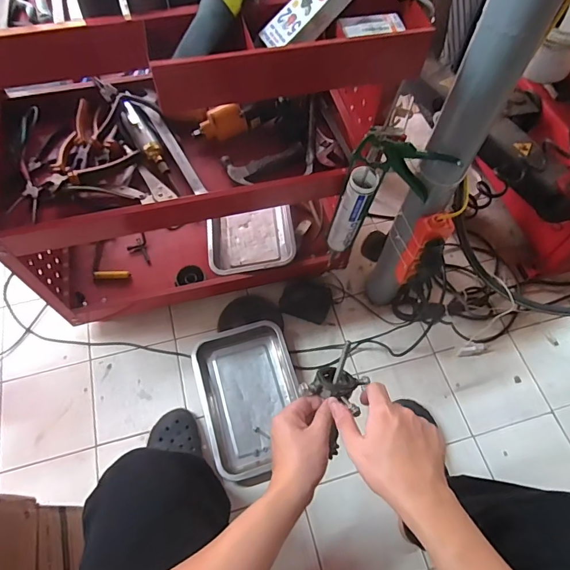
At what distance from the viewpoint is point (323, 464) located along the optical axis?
428 mm

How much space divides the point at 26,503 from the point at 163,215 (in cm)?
68.9

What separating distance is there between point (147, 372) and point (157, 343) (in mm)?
73

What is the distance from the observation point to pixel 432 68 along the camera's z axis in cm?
97.9

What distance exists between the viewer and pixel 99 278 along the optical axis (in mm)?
1021

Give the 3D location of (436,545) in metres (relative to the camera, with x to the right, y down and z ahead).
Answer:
(0.126, 0.216, 0.345)

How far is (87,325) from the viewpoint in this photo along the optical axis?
3.397ft

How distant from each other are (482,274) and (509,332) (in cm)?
31.8

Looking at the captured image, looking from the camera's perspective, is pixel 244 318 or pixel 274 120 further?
pixel 244 318

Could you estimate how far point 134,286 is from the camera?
1022 mm

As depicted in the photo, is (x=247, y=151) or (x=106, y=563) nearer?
(x=106, y=563)

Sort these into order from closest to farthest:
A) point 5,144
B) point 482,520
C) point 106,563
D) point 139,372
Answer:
point 106,563, point 482,520, point 5,144, point 139,372

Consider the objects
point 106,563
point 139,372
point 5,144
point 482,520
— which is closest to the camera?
point 106,563

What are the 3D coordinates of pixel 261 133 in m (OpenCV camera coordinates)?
(-0.046, -0.302, 0.830)

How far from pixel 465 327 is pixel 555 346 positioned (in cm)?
23.2

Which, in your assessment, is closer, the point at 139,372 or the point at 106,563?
the point at 106,563

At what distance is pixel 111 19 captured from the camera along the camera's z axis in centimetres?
46.9

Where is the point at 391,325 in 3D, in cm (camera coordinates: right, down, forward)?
(26.9, 10.2, 105.0)

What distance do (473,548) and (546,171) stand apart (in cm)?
75.0

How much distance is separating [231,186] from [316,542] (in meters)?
0.725

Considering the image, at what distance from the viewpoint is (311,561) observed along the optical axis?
818mm

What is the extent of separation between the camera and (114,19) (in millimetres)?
473

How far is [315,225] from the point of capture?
1114 millimetres
